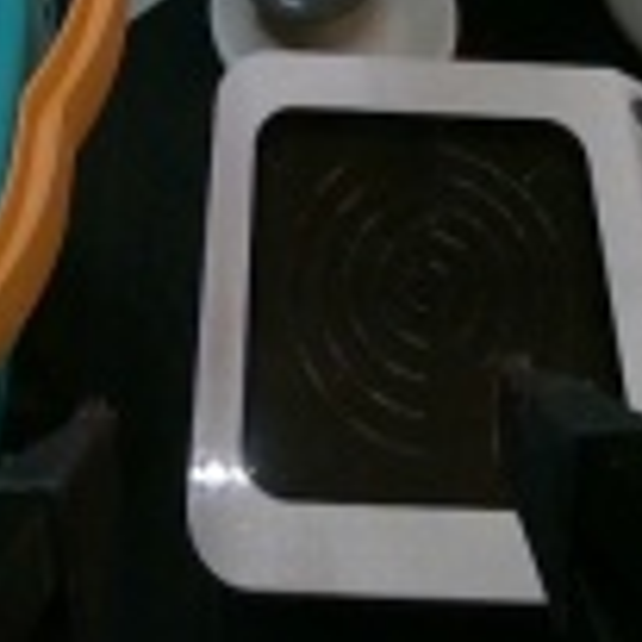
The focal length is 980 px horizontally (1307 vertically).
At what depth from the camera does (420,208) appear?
1.083 feet

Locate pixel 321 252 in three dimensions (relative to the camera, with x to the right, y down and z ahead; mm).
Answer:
(0, -17, 319)

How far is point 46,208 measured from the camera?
0.640ft

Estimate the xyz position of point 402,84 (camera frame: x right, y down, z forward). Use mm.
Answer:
(29, -65, 354)

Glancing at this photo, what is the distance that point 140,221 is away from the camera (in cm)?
37.1

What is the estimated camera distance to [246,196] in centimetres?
32.5

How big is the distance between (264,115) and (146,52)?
9.2 centimetres

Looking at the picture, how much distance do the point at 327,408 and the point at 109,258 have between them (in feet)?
0.368

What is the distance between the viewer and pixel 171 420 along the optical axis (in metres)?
0.335

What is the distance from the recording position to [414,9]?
41.6cm

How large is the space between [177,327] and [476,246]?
0.108m

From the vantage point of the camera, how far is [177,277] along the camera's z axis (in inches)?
14.21

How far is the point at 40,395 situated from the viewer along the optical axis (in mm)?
336

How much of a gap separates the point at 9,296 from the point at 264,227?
0.471 feet

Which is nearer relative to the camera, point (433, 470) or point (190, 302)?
point (433, 470)

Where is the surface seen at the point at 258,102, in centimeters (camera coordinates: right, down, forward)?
(-2.2, -5.8, 34.4)

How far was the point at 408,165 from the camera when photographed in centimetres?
33.8

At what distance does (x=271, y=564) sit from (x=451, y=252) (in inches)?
3.99

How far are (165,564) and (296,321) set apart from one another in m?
0.072
